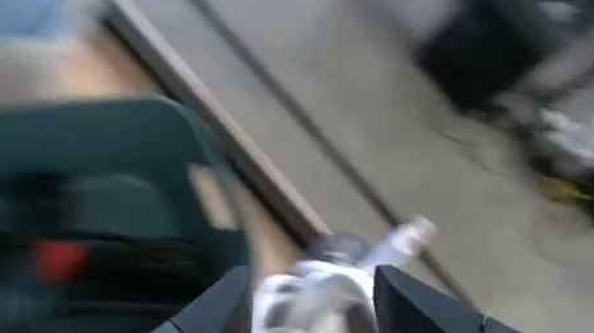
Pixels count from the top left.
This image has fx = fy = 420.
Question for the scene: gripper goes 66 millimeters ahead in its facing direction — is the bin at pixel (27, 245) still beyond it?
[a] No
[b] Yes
[b] Yes
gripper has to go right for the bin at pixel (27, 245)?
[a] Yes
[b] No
[b] No
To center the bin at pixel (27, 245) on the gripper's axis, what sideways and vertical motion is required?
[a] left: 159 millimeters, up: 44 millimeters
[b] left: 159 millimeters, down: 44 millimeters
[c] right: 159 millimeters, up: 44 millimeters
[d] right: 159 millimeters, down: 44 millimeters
[b] left: 159 millimeters, down: 44 millimeters
